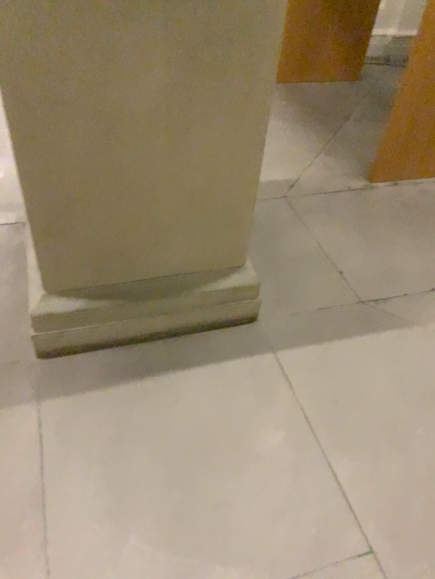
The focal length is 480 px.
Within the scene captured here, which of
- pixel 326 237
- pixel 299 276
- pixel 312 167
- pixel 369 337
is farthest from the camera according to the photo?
pixel 312 167

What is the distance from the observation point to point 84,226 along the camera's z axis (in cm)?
148

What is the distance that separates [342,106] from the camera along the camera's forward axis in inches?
146

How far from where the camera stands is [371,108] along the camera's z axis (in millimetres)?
3707

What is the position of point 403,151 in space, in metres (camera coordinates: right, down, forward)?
(1.06, -0.75, 2.74)

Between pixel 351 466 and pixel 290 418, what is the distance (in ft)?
0.78

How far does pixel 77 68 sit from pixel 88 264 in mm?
623

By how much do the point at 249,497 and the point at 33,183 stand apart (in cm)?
109

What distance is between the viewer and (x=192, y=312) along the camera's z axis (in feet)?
5.92

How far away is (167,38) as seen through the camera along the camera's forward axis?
1.18 m

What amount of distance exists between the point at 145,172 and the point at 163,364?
70 cm

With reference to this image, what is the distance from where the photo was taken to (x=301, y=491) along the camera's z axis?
4.67 ft

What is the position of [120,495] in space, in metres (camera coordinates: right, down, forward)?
(-0.28, 0.61, 1.37)

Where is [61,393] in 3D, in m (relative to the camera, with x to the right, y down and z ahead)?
(-0.52, 0.37, 1.60)

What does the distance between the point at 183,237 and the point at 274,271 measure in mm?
662

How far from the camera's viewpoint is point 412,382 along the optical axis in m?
1.76

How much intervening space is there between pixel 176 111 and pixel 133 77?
0.50 feet

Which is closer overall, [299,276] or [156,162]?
[156,162]

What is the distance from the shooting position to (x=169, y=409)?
1.60m

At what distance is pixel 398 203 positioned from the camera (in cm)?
270

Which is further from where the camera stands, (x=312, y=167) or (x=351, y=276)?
(x=312, y=167)

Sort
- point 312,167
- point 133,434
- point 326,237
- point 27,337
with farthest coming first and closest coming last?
1. point 312,167
2. point 326,237
3. point 27,337
4. point 133,434
